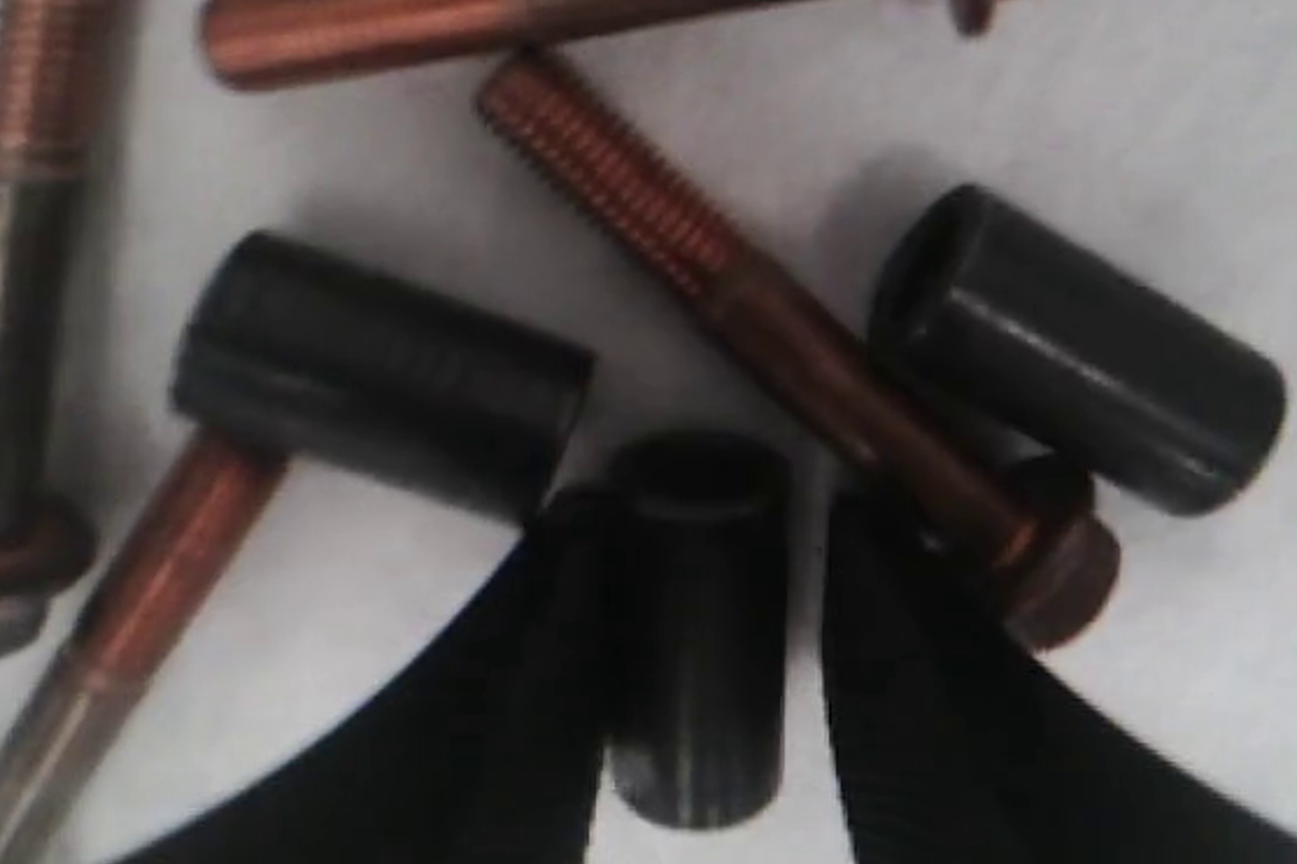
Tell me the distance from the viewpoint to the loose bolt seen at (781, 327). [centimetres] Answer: It's roughly 10.4 centimetres from the lens.
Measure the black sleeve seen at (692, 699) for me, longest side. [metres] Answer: About 0.036 metres, I think.
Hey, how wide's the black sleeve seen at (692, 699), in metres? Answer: My estimate is 0.015 metres.
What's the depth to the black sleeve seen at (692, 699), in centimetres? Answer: Its depth is about 10.4 centimetres.
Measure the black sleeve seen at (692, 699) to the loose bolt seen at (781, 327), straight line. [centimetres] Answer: Approximately 3.5 centimetres.
